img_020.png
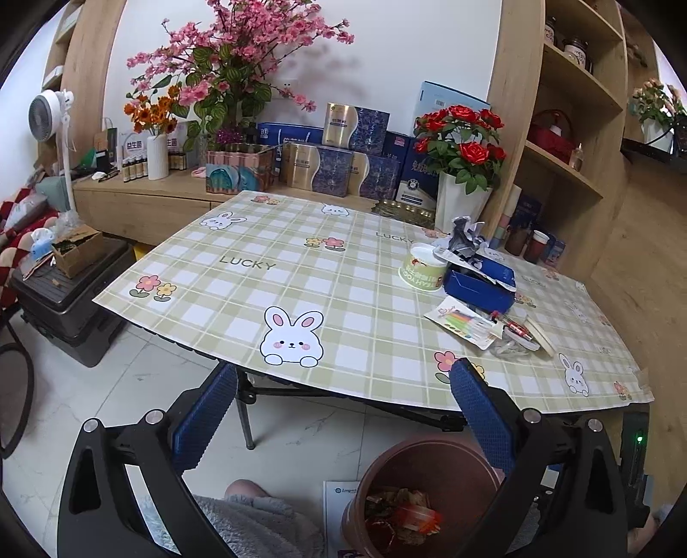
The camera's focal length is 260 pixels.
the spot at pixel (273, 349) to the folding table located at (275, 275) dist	14.6 cm.
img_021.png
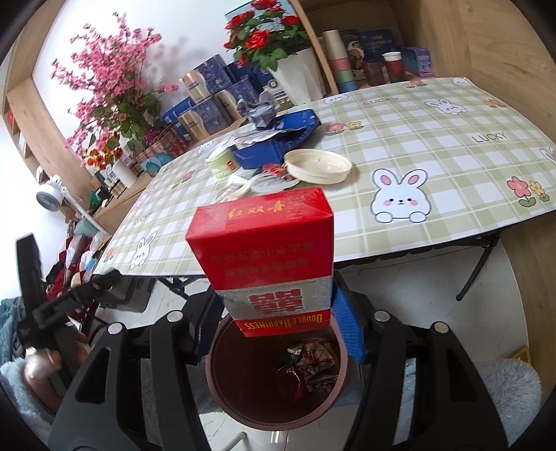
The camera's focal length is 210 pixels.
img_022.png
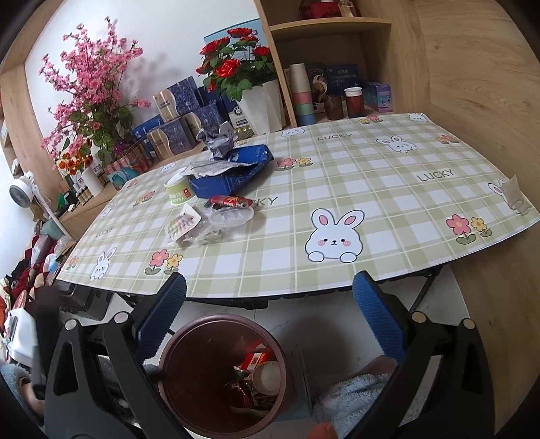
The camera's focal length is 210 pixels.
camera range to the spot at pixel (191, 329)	36.6 cm.
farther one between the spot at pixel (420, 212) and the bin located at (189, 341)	The bin located at (189, 341).
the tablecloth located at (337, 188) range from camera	32.7 cm.
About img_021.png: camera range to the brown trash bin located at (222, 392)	28.3 cm.
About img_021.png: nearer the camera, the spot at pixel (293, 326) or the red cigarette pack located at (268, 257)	The red cigarette pack located at (268, 257).
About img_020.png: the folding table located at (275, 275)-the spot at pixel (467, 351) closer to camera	The spot at pixel (467, 351).
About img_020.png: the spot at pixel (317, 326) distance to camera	32.5 cm.
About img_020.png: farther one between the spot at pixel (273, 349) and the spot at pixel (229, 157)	The spot at pixel (229, 157).
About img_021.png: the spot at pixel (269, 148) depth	33.3 cm.
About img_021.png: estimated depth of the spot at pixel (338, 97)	51.9 cm.
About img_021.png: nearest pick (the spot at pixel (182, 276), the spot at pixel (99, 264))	The spot at pixel (182, 276).
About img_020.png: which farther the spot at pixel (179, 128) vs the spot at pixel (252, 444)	The spot at pixel (179, 128).
